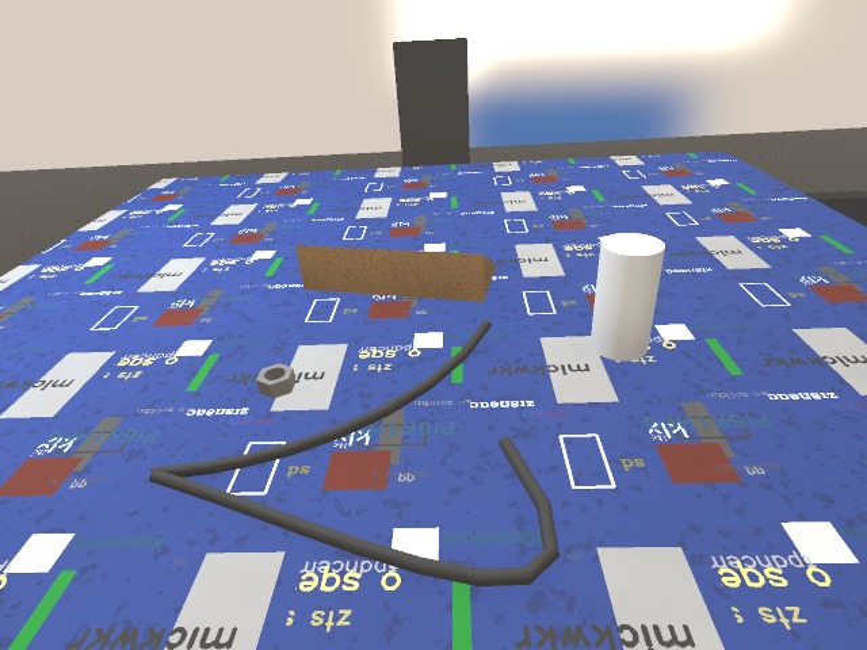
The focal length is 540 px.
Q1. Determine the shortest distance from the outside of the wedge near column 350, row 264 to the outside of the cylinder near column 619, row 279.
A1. 0.09 m

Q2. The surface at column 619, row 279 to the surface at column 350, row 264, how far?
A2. 0.20 m

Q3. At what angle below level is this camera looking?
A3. 30 degrees

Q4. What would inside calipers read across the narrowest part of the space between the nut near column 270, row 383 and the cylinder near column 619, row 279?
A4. 0.19 m

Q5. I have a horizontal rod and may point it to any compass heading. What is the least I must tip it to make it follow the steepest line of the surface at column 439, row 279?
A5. 90 degrees

